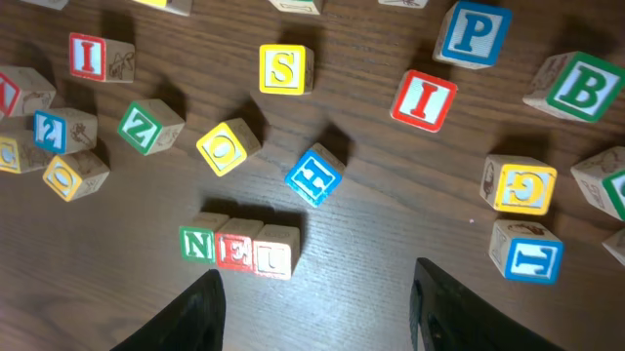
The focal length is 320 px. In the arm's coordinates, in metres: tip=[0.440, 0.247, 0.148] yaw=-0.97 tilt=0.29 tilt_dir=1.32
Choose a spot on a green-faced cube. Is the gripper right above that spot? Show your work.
Green-faced cube: at (578, 82)
Spot straight below the gripper: (350, 179)
Offset right in the picture ≈ 0.125 m
Offset up in the picture ≈ 0.069 m
Picture right, in the arm's axes = (cos(yaw), sin(yaw)) = (cos(-0.97), sin(-0.97)) = (0.565, -0.825)
Picture up, in the arm's axes = (-sin(yaw), cos(yaw)) = (0.825, 0.565)
Move = offset right × picture right + offset up × picture up = 0.125 × (0.565, -0.825) + 0.069 × (0.825, 0.565) = (0.128, -0.064) m
New position = tip + move = (0.440, 0.247) + (0.128, -0.064) = (0.568, 0.183) m
Length of the move = √(0.128² + (-0.064)²) = 0.143 m
Lined up (within 0.02 m)? 0.143 ≥ 0.02, so no
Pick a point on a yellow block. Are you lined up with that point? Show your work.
Yellow block: at (283, 58)
Spot straight below the gripper: (350, 179)
Offset right in the picture ≈ -0.042 m
Offset up in the picture ≈ 0.084 m
Picture right, in the arm's axes = (cos(yaw), sin(yaw)) = (cos(-0.97), sin(-0.97)) = (0.565, -0.825)
Picture up, in the arm's axes = (-sin(yaw), cos(yaw)) = (0.825, 0.565)
Move = offset right × picture right + offset up × picture up = -0.042 × (0.565, -0.825) + 0.084 × (0.825, 0.565) = (0.046, 0.082) m
New position = tip + move = (0.440, 0.247) + (0.046, 0.082) = (0.486, 0.329) m
Length of the move = √(0.046² + 0.082²) = 0.094 m
Lined up (within 0.02 m)? 0.094 ≥ 0.02, so no
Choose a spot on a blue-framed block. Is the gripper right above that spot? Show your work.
Blue-framed block: at (313, 179)
Spot straight below the gripper: (350, 179)
Offset right in the picture ≈ -0.023 m
Offset up in the picture ≈ 0.006 m
Picture right, in the arm's axes = (cos(yaw), sin(yaw)) = (cos(-0.97), sin(-0.97)) = (0.565, -0.825)
Picture up, in the arm's axes = (-sin(yaw), cos(yaw)) = (0.825, 0.565)
Move = offset right × picture right + offset up × picture up = -0.023 × (0.565, -0.825) + 0.006 × (0.825, 0.565) = (-0.008, 0.022) m
New position = tip + move = (0.440, 0.247) + (-0.008, 0.022) = (0.432, 0.269) m
Length of the move = √((-0.008)² + 0.022²) = 0.023 m
Lined up (within 0.02 m)? 0.023 ≥ 0.02, so no
